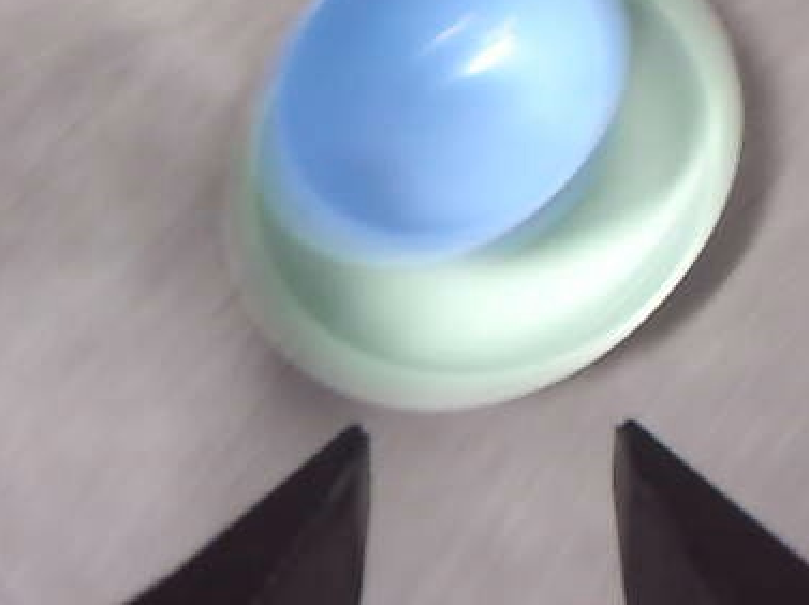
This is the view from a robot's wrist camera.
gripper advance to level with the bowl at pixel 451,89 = 0.29 m
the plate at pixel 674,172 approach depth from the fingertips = 0.24 m
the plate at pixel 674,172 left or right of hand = Right
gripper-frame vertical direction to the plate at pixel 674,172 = Down
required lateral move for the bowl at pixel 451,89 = Left
